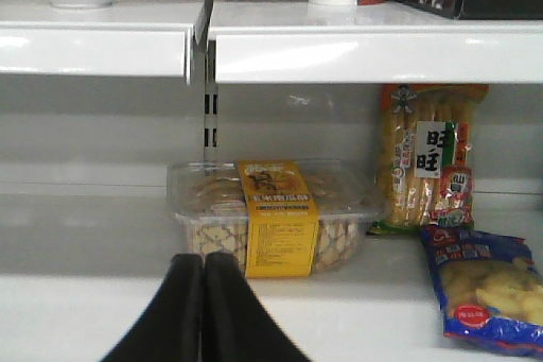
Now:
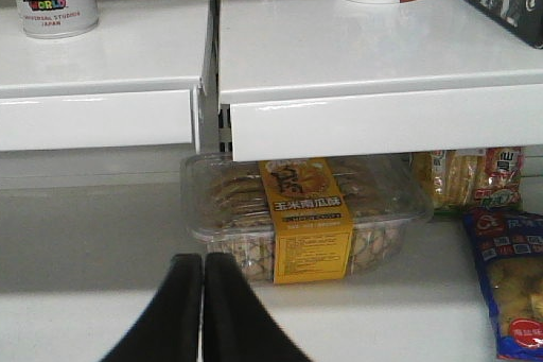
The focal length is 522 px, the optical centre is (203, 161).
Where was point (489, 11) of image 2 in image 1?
[425, 6]
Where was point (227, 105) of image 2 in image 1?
[213, 38]
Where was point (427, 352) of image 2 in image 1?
[382, 334]
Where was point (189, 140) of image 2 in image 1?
[181, 73]
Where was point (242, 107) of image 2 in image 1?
[227, 38]
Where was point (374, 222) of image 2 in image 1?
[338, 215]
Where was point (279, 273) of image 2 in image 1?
[251, 264]
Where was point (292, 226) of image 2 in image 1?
[264, 213]
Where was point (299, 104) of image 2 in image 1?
[269, 37]
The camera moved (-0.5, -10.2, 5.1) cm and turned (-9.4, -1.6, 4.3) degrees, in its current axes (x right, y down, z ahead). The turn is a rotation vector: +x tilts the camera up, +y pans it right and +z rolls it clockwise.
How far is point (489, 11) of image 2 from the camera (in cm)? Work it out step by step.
Match in image 1: (425, 6)
Lens distortion: small
With the camera's turn undone = (425, 6) rotated by (9.4, 1.6, -4.3) degrees = (442, -114)
Disparity in y = -114 - 11 = -125 px
Pixels from centre = -114 - 161 = -275 px
Depth = (focal length * move down - pixels from centre * move ahead) / disparity = (522 * (-10.2) - (-275) * 5.1) / (-125) = (-5324.4 - (-1402.5)) / (-125) = -3921.9 / (-125) = 31.4 cm
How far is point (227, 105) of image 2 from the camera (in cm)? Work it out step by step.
Match in image 1: (213, 38)
Lens distortion: small
With the camera's turn undone = (213, 38) rotated by (9.4, 1.6, -4.3) degrees = (215, -58)
Disparity in y = -58 - 105 = -163 px
Pixels from centre = -58 - 161 = -219 px
Depth = (focal length * move down - pixels from centre * move ahead) / disparity = (522 * (-10.2) - (-219) * 5.1) / (-163) = (-5324.4 - (-1116.9)) / (-163) = -4207.5 / (-163) = 25.8 cm
